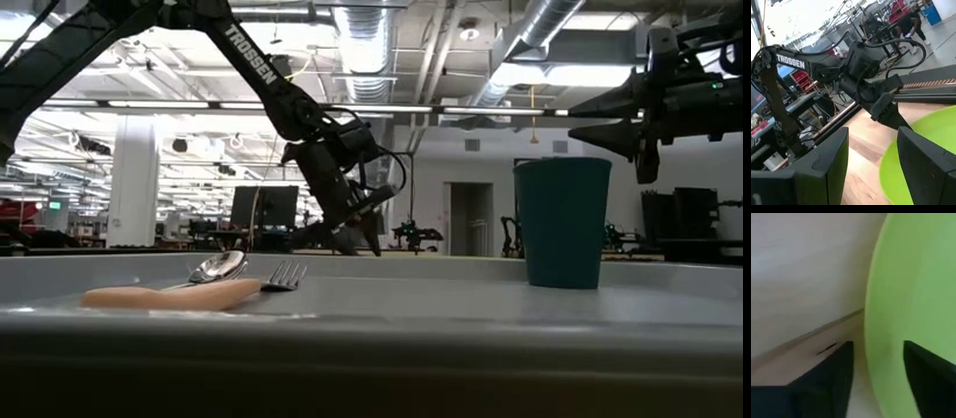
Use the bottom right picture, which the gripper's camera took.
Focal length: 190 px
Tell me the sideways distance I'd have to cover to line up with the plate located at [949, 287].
Maybe 5.2 cm to the right.
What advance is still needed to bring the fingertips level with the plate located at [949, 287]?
3.0 cm in the pointing direction.
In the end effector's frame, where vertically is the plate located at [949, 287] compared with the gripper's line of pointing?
Around 3.1 cm up, I think.
